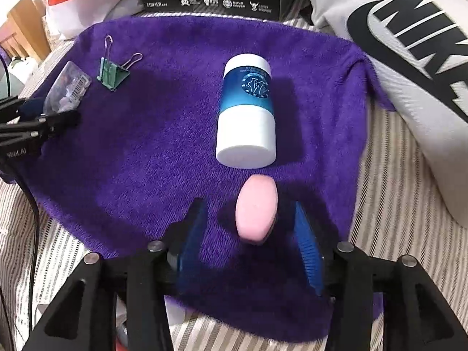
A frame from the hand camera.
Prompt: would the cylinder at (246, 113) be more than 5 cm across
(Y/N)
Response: N.

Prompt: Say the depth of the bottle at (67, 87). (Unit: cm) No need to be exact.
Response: Around 17 cm.

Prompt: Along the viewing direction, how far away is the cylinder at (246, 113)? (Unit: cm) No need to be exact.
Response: Around 13 cm.

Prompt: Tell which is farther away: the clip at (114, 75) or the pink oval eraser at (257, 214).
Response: The clip.

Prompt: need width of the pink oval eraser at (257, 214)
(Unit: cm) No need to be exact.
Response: Around 2 cm.

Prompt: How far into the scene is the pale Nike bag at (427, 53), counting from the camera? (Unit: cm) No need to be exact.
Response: Around 10 cm.

